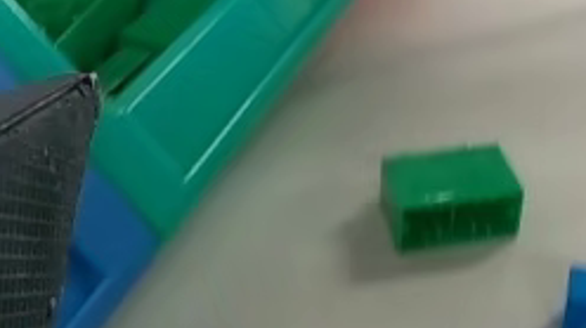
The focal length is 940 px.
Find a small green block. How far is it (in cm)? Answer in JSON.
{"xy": [447, 199], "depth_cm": 23.2}
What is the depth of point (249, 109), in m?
0.24
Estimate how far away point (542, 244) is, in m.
0.24
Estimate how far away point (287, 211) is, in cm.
24.8
